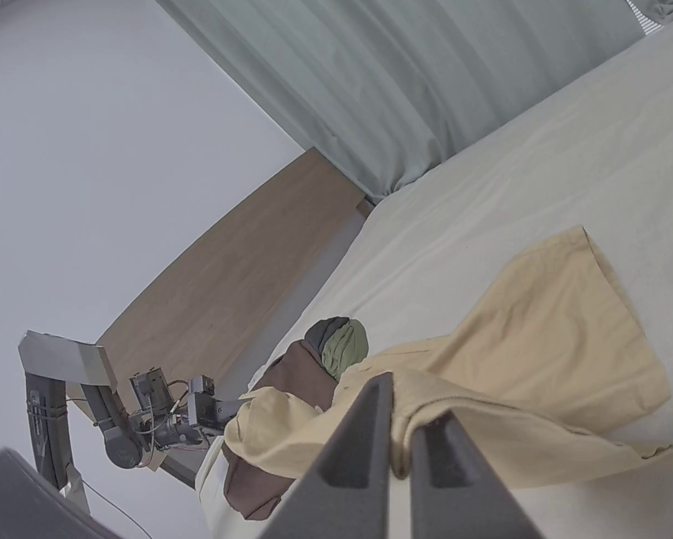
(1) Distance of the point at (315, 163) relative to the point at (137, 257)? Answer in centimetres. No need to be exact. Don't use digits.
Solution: Ninety-two centimetres.
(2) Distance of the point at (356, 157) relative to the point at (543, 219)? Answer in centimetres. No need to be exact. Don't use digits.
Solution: One hundred fifteen centimetres.
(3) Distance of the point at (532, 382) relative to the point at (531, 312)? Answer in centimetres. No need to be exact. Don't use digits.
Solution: Eight centimetres.
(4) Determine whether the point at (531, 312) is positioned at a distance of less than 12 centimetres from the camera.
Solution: No.
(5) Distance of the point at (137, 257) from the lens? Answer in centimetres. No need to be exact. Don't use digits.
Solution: Ninety-eight centimetres.
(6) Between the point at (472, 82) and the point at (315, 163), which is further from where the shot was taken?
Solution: The point at (315, 163).
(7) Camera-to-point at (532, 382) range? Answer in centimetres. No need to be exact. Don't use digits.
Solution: Twenty-one centimetres.
